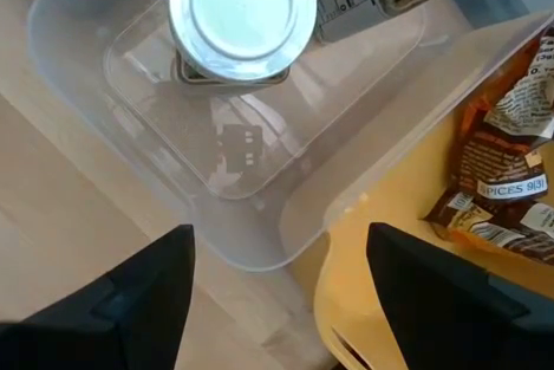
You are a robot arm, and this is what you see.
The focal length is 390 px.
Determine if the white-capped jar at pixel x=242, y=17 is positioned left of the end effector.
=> yes
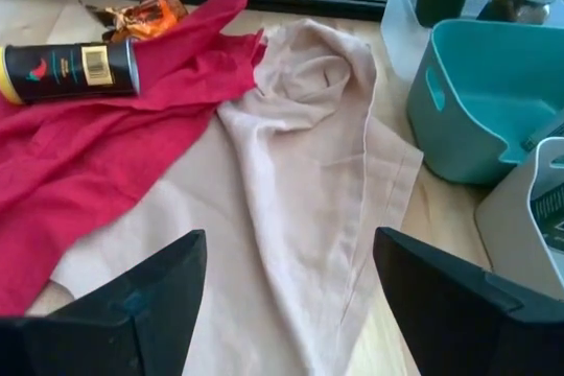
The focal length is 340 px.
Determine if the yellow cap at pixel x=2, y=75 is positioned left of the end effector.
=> yes
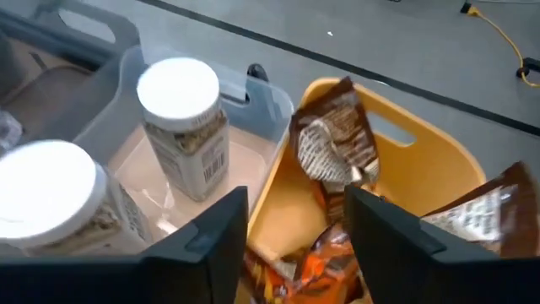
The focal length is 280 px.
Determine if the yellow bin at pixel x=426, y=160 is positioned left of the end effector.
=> no
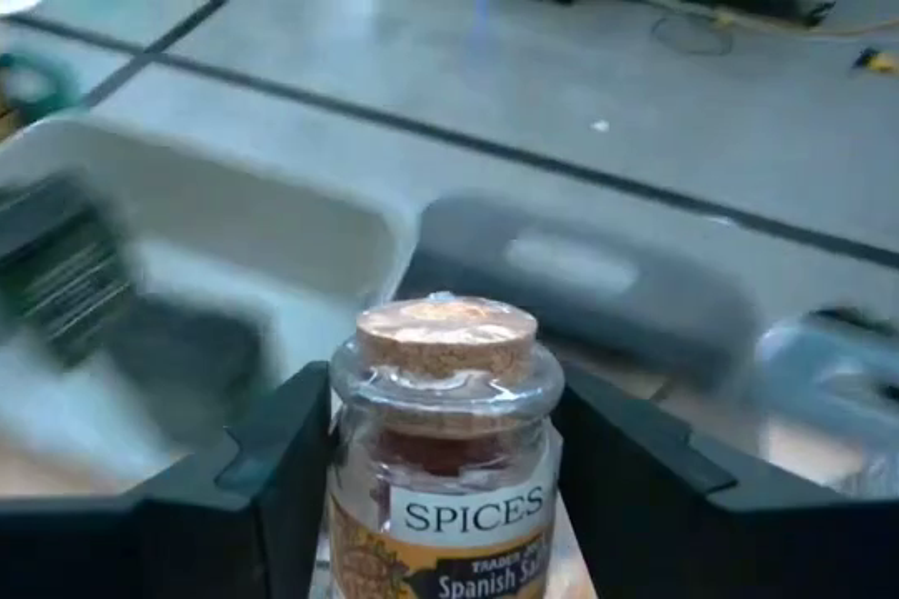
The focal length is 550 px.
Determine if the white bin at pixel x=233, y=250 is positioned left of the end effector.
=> yes
